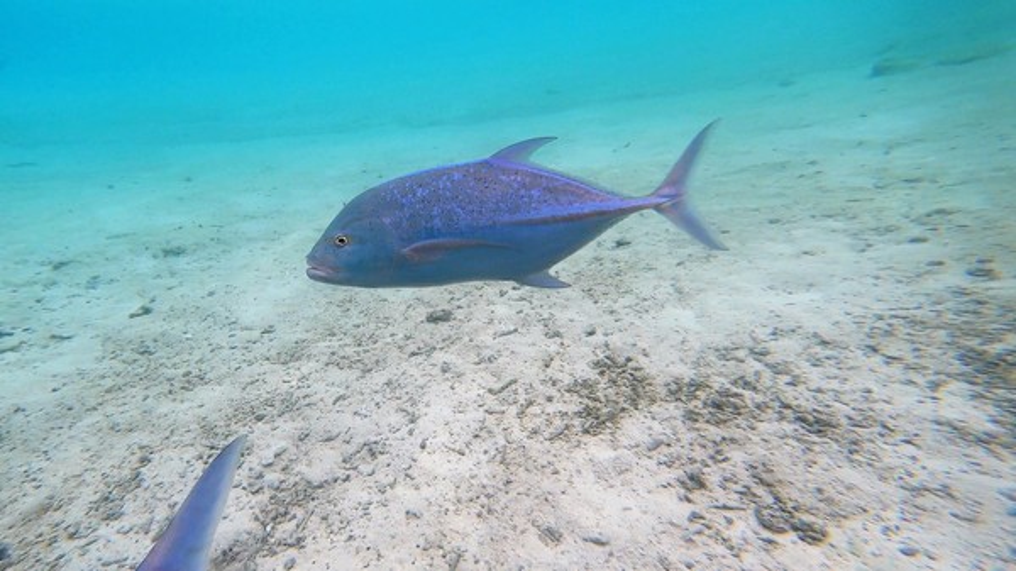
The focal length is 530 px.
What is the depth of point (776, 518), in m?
0.69
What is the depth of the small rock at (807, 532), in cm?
67.1
